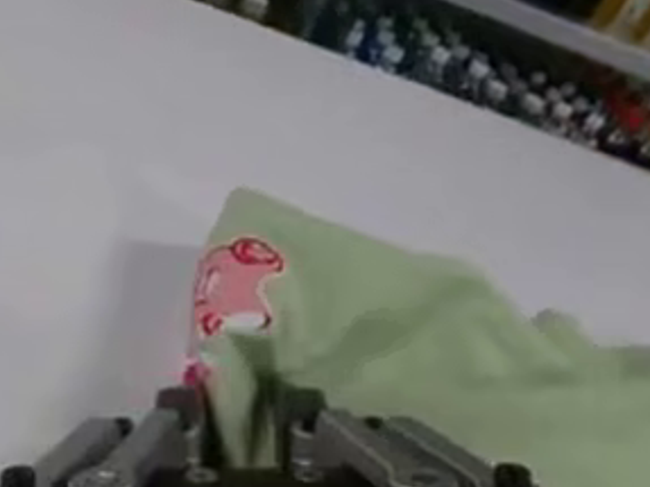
The distance from the camera to the point at column 325, row 130 is 439 mm.
The image puts the point at column 542, row 413 at a depth of 318 mm.
The camera is separated from the point at column 628, row 263 by 495 mm.
The point at column 388, row 325 sits 313 mm from the camera.
Along the camera's viewing axis, the point at column 21, row 143 is 304 mm out.
Measured from the camera, the point at column 361, row 121 is 471 mm away.
